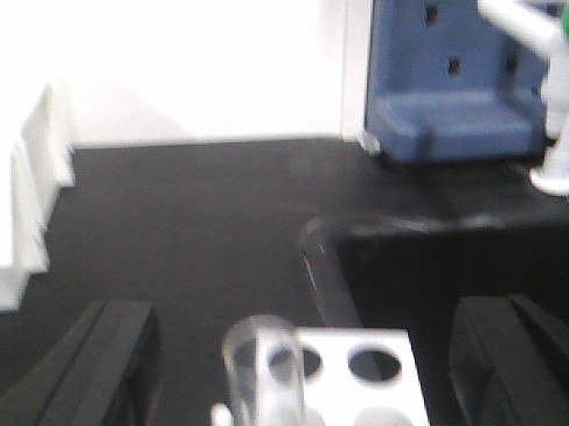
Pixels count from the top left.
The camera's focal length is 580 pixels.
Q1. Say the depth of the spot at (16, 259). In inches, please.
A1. 16.3

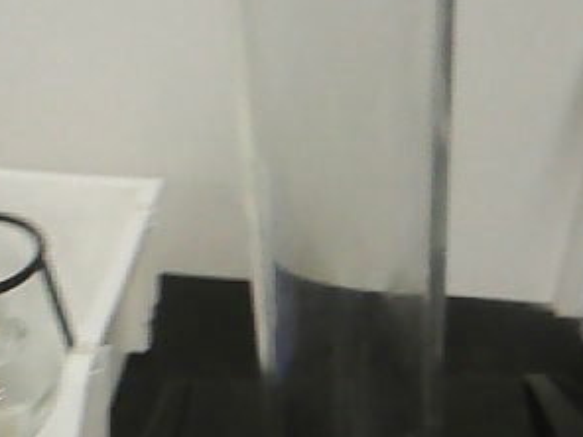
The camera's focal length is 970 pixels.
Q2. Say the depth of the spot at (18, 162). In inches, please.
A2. 27.2

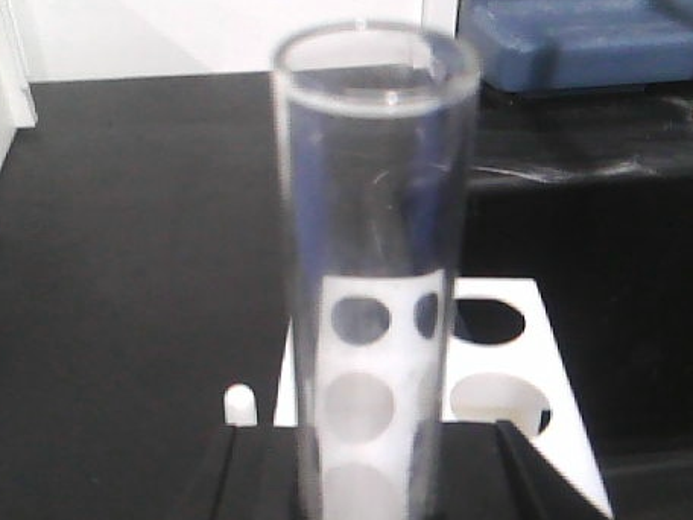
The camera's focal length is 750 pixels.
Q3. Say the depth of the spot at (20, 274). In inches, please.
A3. 15.0

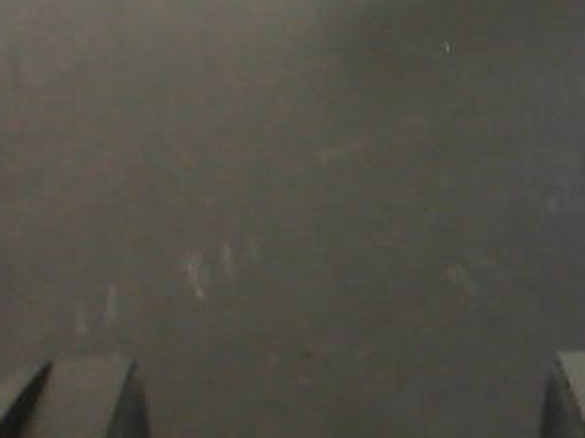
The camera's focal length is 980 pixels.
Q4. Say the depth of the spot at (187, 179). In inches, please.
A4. 13.4

